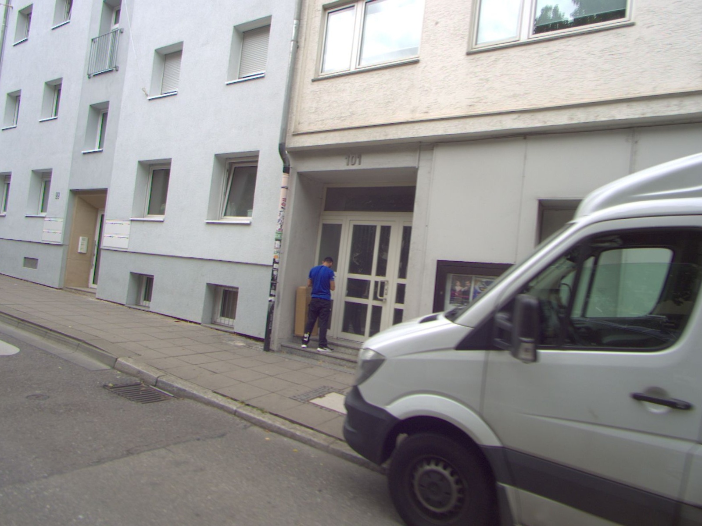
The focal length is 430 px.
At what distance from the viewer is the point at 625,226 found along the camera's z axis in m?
2.35

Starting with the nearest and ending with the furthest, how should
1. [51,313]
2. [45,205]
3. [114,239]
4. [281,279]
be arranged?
[281,279], [51,313], [114,239], [45,205]

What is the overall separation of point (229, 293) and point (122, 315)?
2.35 m

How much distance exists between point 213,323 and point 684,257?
27.3 feet

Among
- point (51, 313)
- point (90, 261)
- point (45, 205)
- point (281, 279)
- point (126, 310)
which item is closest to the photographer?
point (281, 279)

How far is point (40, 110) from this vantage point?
556 inches

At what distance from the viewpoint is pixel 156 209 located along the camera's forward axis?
11166 millimetres

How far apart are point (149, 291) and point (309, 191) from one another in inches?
221

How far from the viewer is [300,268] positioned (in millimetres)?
8028

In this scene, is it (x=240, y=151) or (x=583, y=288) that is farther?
(x=240, y=151)

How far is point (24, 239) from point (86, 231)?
275 cm

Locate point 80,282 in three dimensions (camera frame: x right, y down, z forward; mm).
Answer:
(-7807, 537, 12702)

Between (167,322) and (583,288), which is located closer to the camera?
(583,288)

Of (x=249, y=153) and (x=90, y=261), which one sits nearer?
(x=249, y=153)

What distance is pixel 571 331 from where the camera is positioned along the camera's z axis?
7.85 feet

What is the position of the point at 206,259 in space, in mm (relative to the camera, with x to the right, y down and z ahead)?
(-3067, -59, 9305)

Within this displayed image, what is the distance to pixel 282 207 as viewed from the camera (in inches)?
303

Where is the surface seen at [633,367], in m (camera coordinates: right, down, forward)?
(1.48, 0.53, 2.21)

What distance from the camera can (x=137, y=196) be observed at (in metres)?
11.0

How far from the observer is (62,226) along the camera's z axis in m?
12.6

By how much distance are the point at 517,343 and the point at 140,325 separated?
7797 mm

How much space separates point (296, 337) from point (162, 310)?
3801 millimetres

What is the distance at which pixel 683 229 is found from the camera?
7.13 ft
